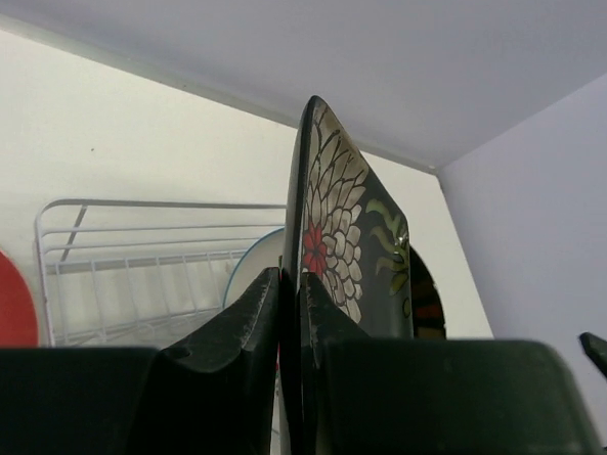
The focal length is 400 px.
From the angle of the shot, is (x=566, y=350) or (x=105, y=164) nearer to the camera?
(x=105, y=164)

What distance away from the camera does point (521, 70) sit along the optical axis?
0.704 meters

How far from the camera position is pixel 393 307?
0.757 feet

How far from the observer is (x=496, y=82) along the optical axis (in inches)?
28.47

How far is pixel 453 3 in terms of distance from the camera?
21.15 inches

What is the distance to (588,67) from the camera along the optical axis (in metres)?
0.736

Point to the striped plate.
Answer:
(426, 306)

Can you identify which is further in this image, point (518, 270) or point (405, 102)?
point (518, 270)

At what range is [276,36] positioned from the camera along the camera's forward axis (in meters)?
0.537

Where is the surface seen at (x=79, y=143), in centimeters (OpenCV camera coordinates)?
(-23.5, -8.8, 42.0)

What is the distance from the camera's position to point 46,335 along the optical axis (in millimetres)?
329

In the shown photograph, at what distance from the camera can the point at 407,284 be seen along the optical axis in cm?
25.0

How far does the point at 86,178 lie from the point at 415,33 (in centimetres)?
47.7

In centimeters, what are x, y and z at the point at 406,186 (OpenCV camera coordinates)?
(21.9, -8.7, 84.7)

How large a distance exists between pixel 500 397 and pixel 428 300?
294 mm

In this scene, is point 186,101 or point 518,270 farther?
point 518,270

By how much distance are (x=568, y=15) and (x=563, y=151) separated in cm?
30.8

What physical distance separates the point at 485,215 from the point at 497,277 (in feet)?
0.484
